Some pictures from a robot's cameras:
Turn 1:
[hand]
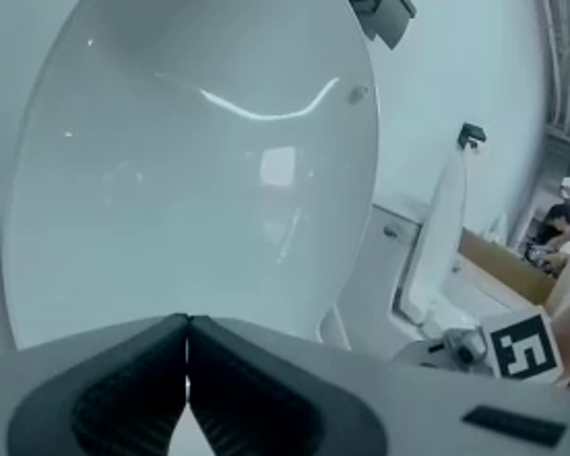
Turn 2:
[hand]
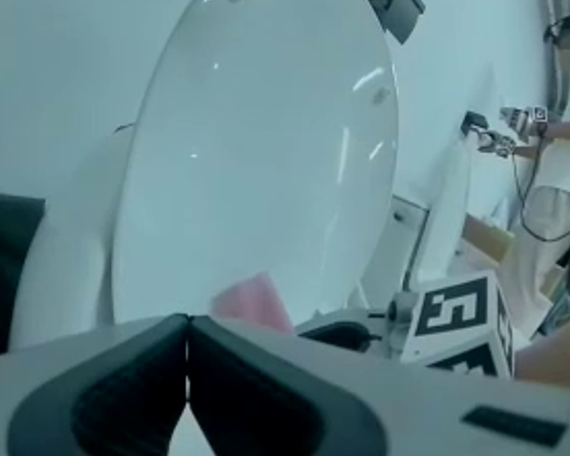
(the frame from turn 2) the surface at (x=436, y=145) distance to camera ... 1363 mm.
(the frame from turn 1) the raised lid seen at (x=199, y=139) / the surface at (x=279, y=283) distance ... 187 mm.
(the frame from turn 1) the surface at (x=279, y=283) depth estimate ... 342 mm.
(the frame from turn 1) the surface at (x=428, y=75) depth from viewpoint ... 1046 mm.
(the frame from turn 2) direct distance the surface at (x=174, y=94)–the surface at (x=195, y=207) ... 86 mm.
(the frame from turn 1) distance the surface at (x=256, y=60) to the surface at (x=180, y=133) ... 94 mm.
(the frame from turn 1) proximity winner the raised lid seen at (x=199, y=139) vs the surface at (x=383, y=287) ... The raised lid seen at (x=199, y=139).
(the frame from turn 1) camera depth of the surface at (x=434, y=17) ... 936 mm.
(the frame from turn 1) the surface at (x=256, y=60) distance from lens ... 232 mm.
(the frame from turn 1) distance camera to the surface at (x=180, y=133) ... 198 mm.
